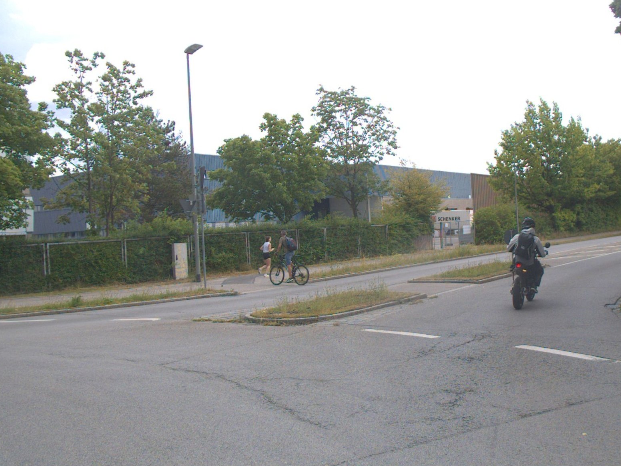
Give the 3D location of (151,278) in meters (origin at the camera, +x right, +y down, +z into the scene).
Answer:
(-6.61, 1.78, 27.16)

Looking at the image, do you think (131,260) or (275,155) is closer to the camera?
(131,260)

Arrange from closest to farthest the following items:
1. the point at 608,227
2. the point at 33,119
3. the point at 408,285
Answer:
1. the point at 408,285
2. the point at 33,119
3. the point at 608,227

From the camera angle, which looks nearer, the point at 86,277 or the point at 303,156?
the point at 86,277

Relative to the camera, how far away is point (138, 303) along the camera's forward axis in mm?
18405

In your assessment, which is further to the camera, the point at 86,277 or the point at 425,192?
the point at 425,192

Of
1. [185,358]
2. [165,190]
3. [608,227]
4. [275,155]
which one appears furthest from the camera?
[608,227]

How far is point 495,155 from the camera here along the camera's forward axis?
58316 mm

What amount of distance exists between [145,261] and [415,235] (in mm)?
18736

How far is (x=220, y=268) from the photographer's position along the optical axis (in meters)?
29.3

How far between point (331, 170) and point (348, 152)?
13.4 ft

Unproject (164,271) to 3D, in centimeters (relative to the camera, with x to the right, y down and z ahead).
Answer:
(-614, 155, 2755)

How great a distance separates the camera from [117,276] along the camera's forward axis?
26.3 meters

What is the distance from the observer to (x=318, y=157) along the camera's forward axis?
3319cm

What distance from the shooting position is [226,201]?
33.1 m

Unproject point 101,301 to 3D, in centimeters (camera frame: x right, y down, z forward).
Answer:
(-591, 185, 1859)

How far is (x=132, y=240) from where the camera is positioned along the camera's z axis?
2679 centimetres

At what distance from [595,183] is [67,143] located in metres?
48.5

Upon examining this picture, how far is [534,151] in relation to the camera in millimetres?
53082

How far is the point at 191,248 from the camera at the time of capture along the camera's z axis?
28499 mm

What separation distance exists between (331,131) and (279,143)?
4359 mm

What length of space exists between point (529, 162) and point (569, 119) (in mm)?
4651

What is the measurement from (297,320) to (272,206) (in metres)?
21.0
